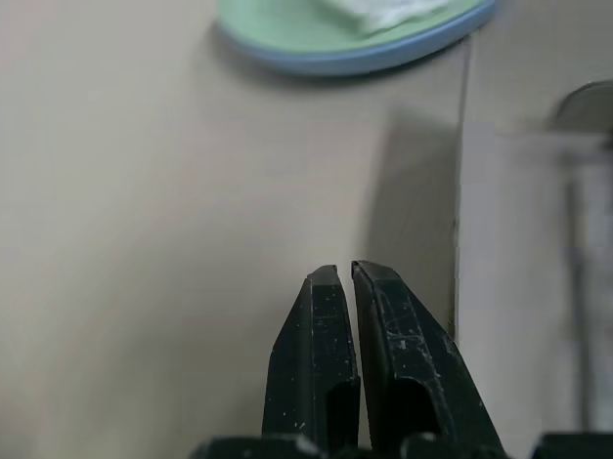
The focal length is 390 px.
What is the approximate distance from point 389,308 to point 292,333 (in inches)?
0.74

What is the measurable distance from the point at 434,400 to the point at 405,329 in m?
0.013

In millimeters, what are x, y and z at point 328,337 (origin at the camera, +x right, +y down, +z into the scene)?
(4, 19, 68)

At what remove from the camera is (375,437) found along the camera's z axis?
6.8 cm

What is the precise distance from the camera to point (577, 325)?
0.370 feet

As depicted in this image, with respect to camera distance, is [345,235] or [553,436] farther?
[345,235]

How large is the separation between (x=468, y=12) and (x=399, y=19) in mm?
36

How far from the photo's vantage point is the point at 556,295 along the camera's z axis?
0.119 meters

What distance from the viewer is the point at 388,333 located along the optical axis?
0.068 meters

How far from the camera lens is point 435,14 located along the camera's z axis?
20.8 centimetres

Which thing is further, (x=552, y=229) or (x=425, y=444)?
(x=552, y=229)

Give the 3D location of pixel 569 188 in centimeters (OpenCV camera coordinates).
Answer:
(9.5, -1.5, 13.7)

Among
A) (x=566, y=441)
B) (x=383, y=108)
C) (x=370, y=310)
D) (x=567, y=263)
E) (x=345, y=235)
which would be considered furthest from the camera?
(x=383, y=108)

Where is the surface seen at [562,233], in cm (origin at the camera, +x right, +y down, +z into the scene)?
(8.7, 0.2, 12.9)

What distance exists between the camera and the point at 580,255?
0.406 ft

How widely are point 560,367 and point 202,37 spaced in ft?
0.967

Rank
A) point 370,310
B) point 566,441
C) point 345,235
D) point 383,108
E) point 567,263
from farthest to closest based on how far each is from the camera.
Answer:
point 383,108 → point 345,235 → point 567,263 → point 370,310 → point 566,441

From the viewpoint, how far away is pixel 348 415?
0.063m

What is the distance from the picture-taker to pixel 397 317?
70 mm

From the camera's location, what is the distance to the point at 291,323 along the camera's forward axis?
0.073 meters

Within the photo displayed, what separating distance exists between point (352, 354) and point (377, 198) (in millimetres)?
114

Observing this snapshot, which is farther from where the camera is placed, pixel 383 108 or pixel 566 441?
pixel 383 108

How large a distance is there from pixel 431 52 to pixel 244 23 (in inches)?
4.87
